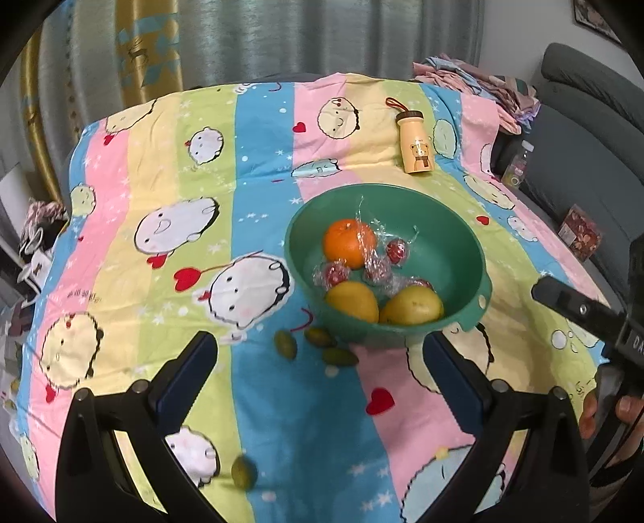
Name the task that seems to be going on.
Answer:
Putting fruit into a bowl
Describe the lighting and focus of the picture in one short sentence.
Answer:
The scene is evenly lit and mostly in clear focus.
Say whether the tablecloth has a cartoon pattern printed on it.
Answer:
Yes, it does.
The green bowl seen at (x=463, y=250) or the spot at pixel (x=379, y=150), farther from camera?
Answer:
The spot at pixel (x=379, y=150)
